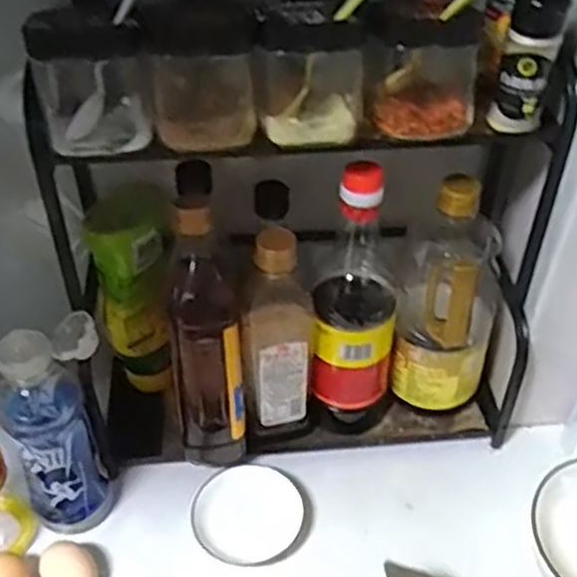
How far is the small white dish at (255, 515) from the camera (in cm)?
68.5
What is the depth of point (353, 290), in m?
0.649
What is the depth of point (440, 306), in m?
0.654
